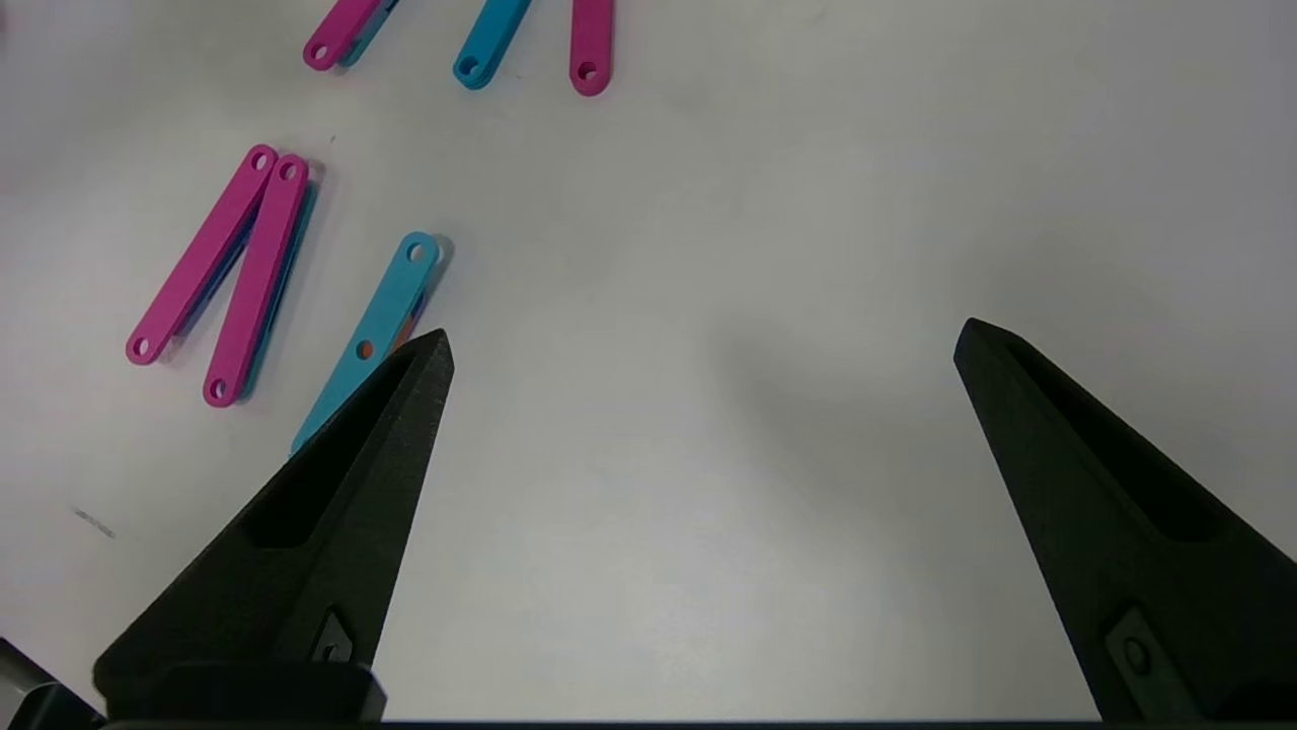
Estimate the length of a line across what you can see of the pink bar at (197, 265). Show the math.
True size ≈ 12.9 cm
Opposite edges: (135, 363), (272, 148)
Size in pixels = sqrt((272 - 135)^2 + (363 - 148)^2) = 255 px
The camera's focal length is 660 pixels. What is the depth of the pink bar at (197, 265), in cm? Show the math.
Depth = focal length * true size / size in pixels = 660 * 12.9 / 255 = 33.4 cm
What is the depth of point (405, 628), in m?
0.281
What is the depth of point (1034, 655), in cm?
22.1
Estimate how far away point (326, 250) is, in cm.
32.6
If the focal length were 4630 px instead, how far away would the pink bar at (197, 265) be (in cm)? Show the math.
Depth = focal length * true size / size in pixels = 4630 * 12.9 / 255 = 234.2 cm
